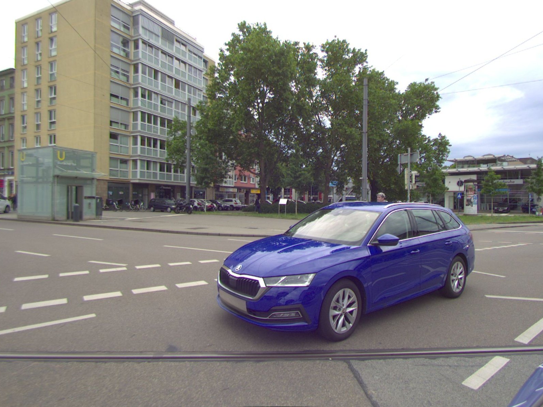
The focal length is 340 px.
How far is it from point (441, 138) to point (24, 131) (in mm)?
52372

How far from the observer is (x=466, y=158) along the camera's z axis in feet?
221

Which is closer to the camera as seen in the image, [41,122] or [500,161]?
[41,122]

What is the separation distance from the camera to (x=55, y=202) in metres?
19.9

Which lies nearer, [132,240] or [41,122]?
[132,240]

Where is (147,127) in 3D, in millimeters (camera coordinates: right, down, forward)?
(-14706, -8715, 40408)

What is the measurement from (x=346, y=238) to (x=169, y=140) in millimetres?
34701

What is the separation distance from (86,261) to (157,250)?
79.0 inches

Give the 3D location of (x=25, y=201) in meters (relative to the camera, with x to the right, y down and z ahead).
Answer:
(-14.95, -0.12, 20.86)

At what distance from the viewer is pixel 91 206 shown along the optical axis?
22018 millimetres

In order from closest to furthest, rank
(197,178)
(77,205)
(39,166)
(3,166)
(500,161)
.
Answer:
(39,166) → (77,205) → (197,178) → (3,166) → (500,161)

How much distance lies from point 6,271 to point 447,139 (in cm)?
4566

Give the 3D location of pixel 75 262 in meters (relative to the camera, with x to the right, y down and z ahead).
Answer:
(-4.33, 1.25, 7.57)

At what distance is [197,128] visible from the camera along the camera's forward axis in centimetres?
4060

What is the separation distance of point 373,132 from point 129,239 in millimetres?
31191

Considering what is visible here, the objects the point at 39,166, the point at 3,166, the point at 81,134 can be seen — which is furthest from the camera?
the point at 3,166

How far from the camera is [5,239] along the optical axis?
1142 centimetres

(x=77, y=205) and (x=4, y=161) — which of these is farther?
(x=4, y=161)

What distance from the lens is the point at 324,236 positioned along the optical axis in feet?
14.6

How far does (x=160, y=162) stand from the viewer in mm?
44083

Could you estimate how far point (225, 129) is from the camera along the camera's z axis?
38.7m

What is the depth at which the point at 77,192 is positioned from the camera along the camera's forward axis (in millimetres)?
21611

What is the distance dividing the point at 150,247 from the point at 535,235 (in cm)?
1743
